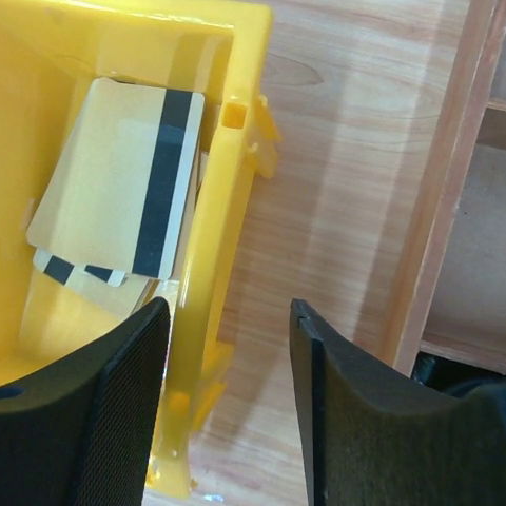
Which side of the fingers is the beige cards on, and how far over in centimetres?
Answer:
Best guess: 5.2 centimetres left.
Which side of the fingers is the wooden compartment tray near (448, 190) on, and how far over in centimetres?
Answer:
Best guess: 7.5 centimetres right.
What advance is still needed to bring the fingertips level with the wooden compartment tray in centimetres?
Answer:
3.6 centimetres forward.
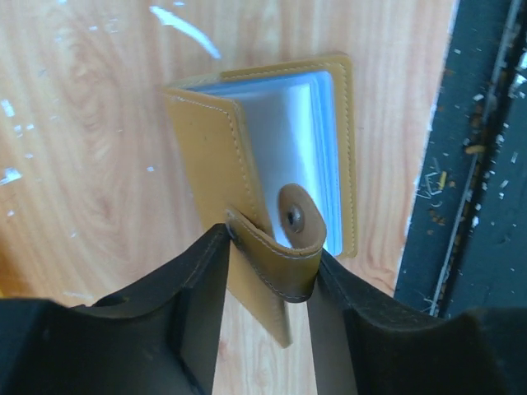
Which side of the fingers is the mustard-tan leather card holder near (205, 155) on, and how far over in centimetres?
Answer:
Best guess: 2.5 centimetres left.
Which side of the fingers is the black metal rail near (519, 164) on, and how far over in centimetres?
Answer:
Best guess: 12.0 centimetres right.
What advance is still needed to bring the fingertips level with the black metal rail near (519, 164) in centimetres?
Answer:
4.1 centimetres forward.
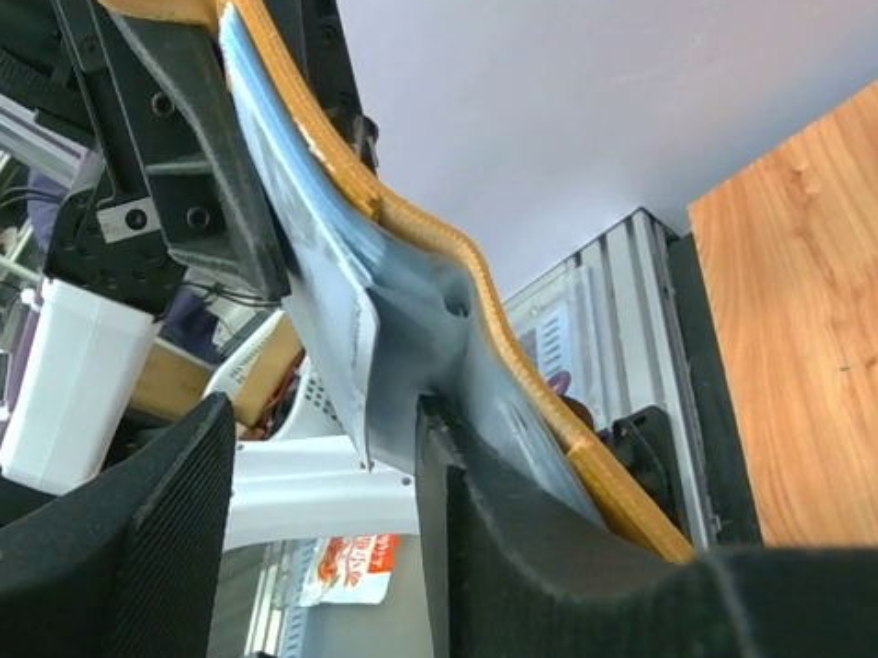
Which side of the fingers is the silver-grey credit card near (366, 322) on, and how far over in centimetres?
Answer:
Best guess: 0.7 centimetres right.
